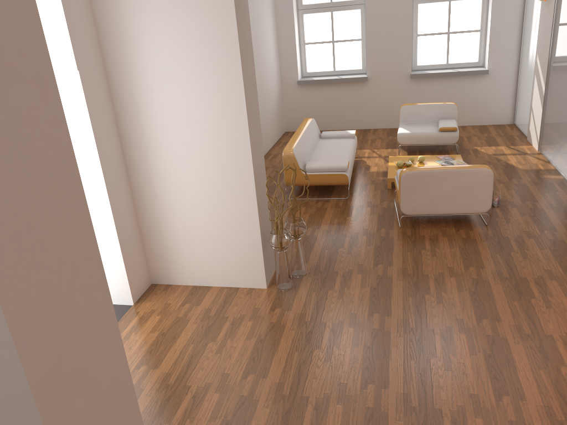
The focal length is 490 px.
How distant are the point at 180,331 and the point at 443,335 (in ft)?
6.57

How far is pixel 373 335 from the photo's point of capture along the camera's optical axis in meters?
3.62

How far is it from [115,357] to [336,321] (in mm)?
2114

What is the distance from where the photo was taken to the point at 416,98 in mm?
9154

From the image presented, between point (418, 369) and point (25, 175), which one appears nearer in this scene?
point (25, 175)

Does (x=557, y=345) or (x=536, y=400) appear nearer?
(x=536, y=400)

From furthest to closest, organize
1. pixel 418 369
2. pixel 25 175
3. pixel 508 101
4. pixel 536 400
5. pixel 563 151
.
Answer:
pixel 508 101
pixel 563 151
pixel 418 369
pixel 536 400
pixel 25 175

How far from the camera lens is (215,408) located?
3.08 m

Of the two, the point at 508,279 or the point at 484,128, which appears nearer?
the point at 508,279

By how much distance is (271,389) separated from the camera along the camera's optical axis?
3.19 m

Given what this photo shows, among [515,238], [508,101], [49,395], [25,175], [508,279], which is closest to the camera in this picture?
[25,175]

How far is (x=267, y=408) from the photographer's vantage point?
9.97 ft

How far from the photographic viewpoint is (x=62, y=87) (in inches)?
143

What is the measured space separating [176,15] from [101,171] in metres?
1.32

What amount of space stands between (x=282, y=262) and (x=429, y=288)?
4.15 feet

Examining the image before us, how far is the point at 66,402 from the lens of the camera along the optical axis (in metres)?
1.74

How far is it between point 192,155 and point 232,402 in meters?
1.94

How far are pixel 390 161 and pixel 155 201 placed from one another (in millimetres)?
3862

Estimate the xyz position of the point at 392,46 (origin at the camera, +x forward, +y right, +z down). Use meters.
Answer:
(8.90, 1.97, -3.00)

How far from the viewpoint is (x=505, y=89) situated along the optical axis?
8770mm

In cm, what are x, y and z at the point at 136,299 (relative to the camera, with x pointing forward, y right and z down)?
(435, -130, 77)

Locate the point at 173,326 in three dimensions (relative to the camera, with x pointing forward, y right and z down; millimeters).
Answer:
(3945, -883, 914)

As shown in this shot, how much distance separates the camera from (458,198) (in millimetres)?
5020
